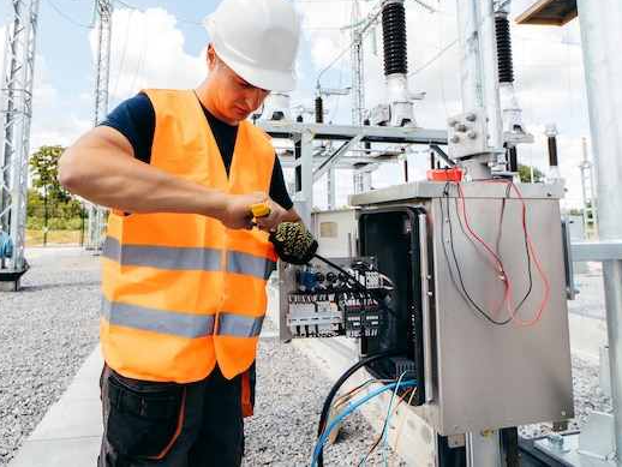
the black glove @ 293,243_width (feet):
0.3
